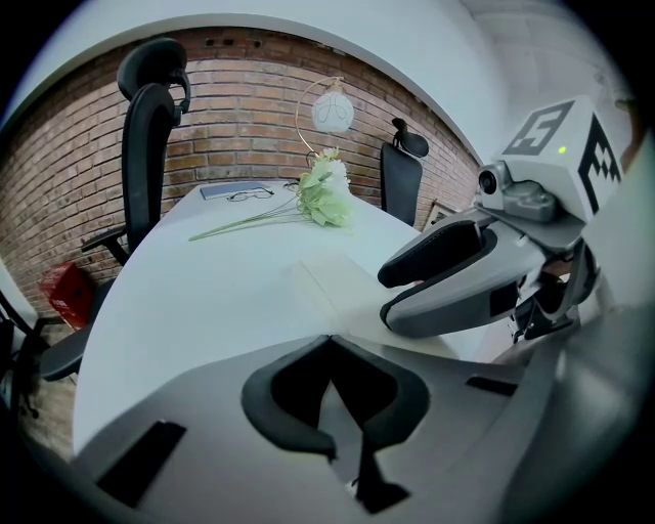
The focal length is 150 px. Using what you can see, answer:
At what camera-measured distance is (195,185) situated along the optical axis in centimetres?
50.9

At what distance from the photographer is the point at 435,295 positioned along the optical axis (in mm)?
69

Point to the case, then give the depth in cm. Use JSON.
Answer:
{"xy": [334, 281], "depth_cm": 17.9}

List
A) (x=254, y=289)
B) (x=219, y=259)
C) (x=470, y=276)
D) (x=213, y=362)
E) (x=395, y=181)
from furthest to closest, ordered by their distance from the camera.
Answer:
(x=395, y=181) > (x=219, y=259) > (x=254, y=289) > (x=213, y=362) > (x=470, y=276)

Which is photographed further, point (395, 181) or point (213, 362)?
point (395, 181)

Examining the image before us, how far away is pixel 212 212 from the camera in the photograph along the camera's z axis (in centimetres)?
28.2

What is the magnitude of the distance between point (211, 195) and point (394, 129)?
3.501 ft

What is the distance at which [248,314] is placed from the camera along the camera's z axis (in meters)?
0.125

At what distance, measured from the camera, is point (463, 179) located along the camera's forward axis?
4.726 feet

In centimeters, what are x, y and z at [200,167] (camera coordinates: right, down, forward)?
(-54.9, -39.8, 47.8)

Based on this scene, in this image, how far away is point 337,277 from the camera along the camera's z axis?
0.186 meters

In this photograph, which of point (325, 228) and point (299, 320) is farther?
point (325, 228)

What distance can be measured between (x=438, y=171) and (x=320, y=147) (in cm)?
120.4

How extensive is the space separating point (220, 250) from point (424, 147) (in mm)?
1130

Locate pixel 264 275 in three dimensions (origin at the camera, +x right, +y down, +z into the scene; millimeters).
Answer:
(-74, 17, 167)

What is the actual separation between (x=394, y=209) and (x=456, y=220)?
0.767 meters

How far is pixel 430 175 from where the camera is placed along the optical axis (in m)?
1.137

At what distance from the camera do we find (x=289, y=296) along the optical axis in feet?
0.495
